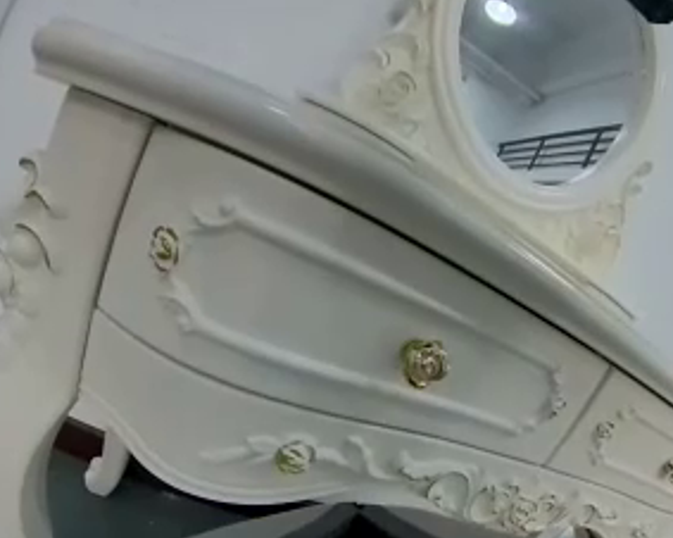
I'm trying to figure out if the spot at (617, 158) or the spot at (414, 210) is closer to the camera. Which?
The spot at (414, 210)

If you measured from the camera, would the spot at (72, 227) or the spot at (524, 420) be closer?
The spot at (72, 227)

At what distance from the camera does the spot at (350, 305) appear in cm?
About 20.1 centimeters

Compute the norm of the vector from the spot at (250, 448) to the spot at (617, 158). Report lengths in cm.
About 85.1 centimeters

